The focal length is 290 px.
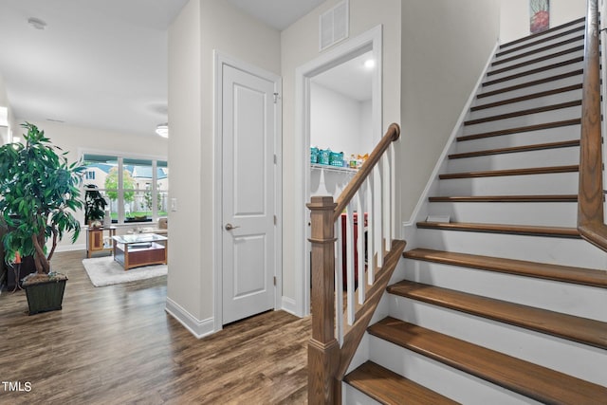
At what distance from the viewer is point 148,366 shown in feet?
6.49

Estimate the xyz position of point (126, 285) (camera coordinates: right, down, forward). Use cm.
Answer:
(-234, 111, 386)

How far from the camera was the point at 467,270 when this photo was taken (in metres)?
1.75

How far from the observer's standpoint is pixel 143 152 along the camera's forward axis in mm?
7770

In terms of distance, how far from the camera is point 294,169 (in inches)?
113

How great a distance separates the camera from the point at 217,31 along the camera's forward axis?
2531mm

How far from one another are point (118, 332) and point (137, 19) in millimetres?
2916

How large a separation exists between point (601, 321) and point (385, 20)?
218cm

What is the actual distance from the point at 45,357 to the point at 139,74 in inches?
140

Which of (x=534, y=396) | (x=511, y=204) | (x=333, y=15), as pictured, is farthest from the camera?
(x=333, y=15)

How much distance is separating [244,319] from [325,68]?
8.02 ft

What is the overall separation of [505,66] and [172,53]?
3.71 meters

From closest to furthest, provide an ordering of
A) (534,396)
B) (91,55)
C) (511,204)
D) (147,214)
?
(534,396)
(511,204)
(91,55)
(147,214)

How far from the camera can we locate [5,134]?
4.06 metres

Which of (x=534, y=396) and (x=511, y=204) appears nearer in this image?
(x=534, y=396)

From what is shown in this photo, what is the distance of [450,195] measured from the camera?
2402 mm

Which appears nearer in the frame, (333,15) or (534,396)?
(534,396)

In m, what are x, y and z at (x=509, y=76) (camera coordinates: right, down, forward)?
(2.22, -1.36, 3.14)

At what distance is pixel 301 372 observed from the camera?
1.91m

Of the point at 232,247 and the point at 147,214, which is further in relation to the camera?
the point at 147,214

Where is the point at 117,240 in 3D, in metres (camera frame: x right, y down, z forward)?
(-3.37, 0.69, 5.26)

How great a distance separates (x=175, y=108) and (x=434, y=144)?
243cm

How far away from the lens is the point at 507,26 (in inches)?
213
